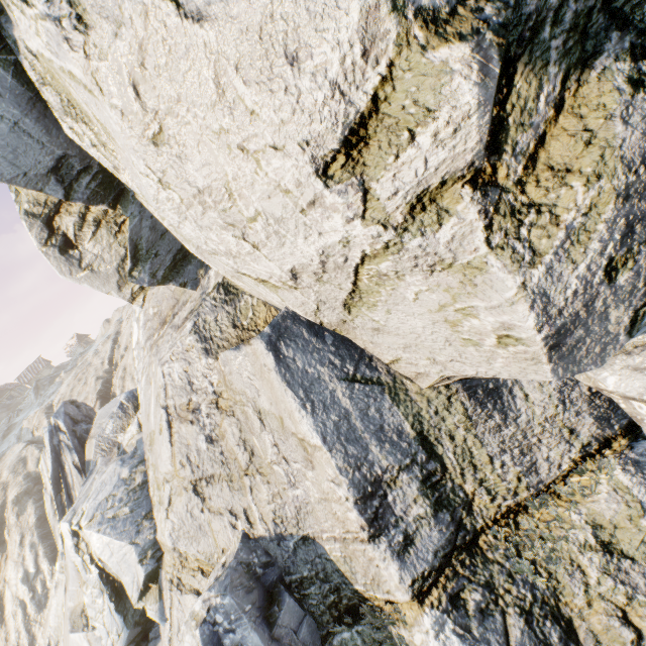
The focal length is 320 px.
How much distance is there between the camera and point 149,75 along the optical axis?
12.4 ft

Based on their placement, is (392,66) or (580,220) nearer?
(392,66)

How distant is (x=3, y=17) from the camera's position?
620 cm

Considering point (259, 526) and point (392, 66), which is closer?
point (392, 66)

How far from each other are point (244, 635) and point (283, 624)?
0.74 meters

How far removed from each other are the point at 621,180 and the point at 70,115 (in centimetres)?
841

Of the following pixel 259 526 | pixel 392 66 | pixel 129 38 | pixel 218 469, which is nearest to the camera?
pixel 392 66

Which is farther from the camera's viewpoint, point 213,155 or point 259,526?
point 259,526

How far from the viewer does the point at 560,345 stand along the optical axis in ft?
10.5

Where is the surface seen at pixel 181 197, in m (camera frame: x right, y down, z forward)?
(-2.19, -1.94, 4.98)

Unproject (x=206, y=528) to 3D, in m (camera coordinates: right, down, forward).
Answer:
(-3.00, 5.28, 8.30)

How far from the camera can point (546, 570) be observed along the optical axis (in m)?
4.96

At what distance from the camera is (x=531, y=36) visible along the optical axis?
2.43 meters

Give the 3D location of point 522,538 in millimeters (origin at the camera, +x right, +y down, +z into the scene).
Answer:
(3144, 3398, 5094)

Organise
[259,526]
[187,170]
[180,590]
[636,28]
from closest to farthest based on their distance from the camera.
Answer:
[636,28] < [187,170] < [259,526] < [180,590]

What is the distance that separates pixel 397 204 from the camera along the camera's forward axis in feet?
9.91

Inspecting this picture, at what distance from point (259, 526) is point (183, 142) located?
25.3 ft

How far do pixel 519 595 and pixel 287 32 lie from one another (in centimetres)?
765

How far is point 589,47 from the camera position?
257cm

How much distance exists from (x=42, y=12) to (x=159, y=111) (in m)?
1.87

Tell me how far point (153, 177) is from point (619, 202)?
226 inches

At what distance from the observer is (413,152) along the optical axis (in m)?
2.61

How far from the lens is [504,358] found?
373 centimetres
